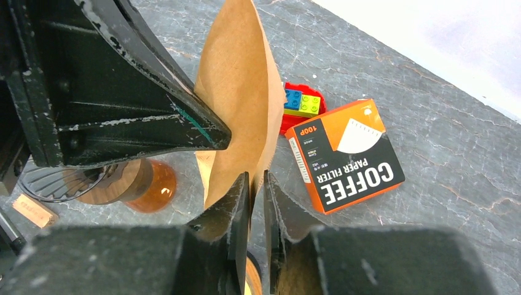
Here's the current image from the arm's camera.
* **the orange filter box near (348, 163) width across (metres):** 0.139
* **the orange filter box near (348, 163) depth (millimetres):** 385
